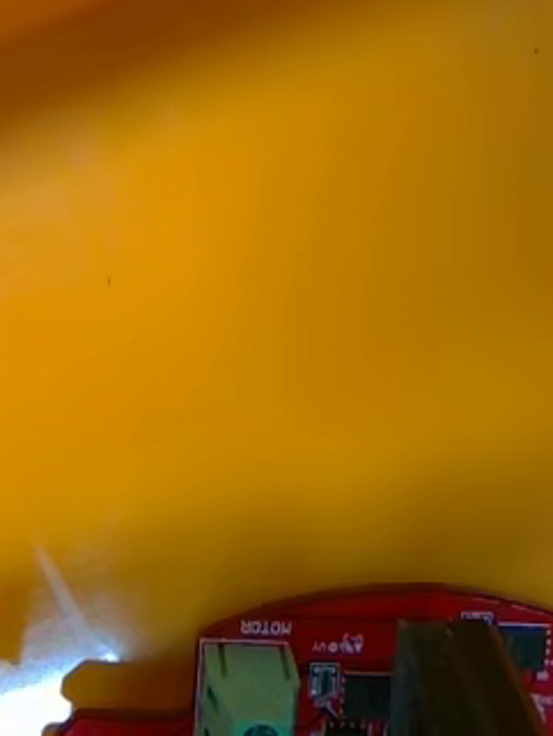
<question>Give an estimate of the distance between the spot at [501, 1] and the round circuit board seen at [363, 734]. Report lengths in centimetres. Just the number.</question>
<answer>8.6</answer>
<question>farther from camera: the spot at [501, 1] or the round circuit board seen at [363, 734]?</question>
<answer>round circuit board seen at [363, 734]</answer>
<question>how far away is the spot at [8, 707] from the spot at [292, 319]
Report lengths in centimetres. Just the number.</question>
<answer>6.0</answer>
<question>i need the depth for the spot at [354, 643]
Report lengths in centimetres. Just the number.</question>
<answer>11.4</answer>
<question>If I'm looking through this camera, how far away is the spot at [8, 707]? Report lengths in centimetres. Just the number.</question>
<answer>11.5</answer>
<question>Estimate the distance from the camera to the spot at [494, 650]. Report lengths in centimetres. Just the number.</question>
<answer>10.2</answer>
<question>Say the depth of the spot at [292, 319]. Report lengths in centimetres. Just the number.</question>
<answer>10.0</answer>
